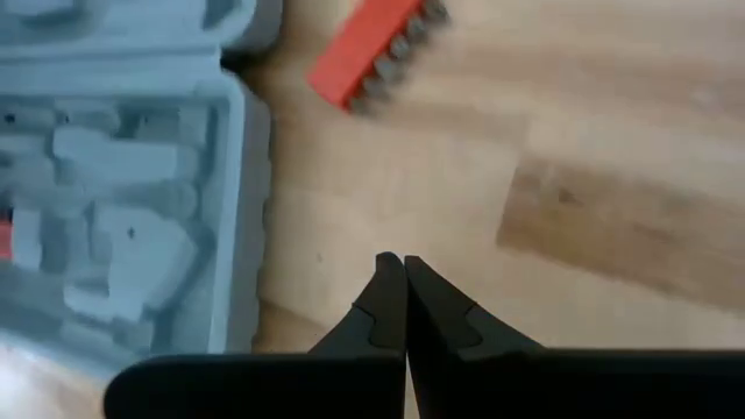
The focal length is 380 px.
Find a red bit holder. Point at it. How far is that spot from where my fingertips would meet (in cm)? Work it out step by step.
Where the fingertips would meet: at (407, 275), depth ≈ 10.9 cm
Red bit holder: at (378, 52), depth ≈ 12.6 cm
Ahead = object depth − fingertip depth = 12.6 − 10.9 = 1.7 cm
Right of the fingertips ≈ -0.8 cm
Down from the fingertips ≈ -7.1 cm
Total distance = √(ahead² + right² + down²) = √(1.7² + (-0.8)² + (-7.1)²) = 7.3 cm
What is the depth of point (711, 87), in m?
0.10
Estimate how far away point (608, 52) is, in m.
0.11
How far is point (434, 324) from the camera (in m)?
0.07
